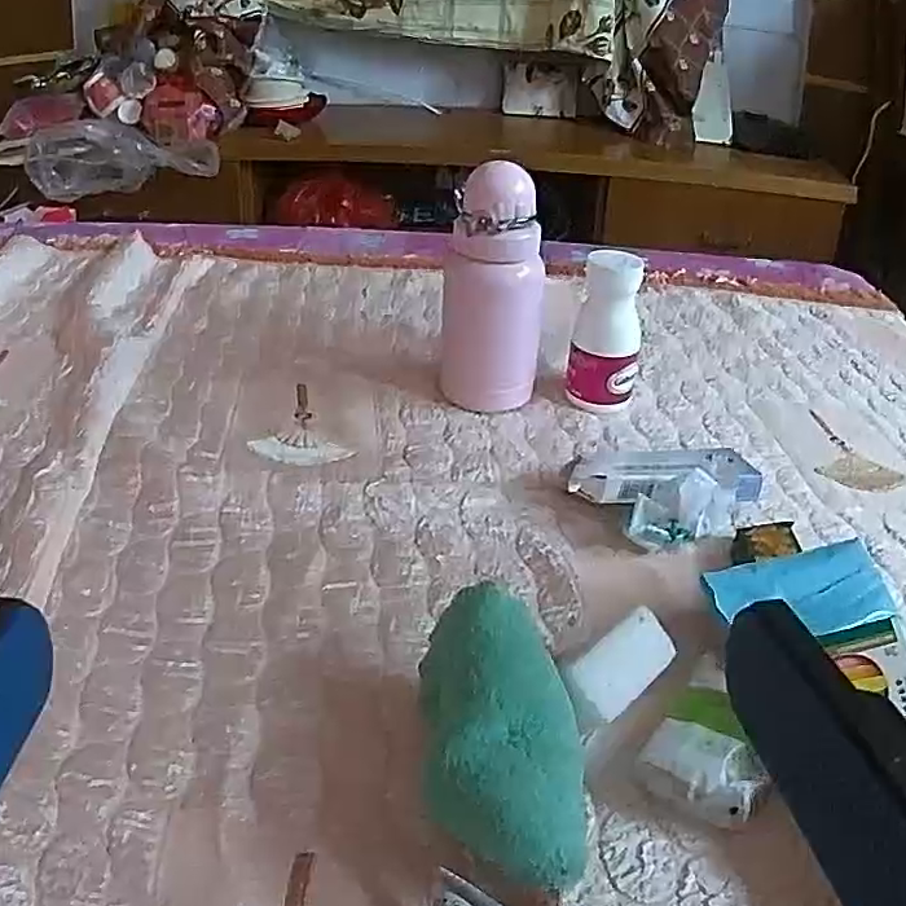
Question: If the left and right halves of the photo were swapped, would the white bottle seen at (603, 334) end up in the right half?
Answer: no

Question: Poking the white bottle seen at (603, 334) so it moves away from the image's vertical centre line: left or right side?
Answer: left

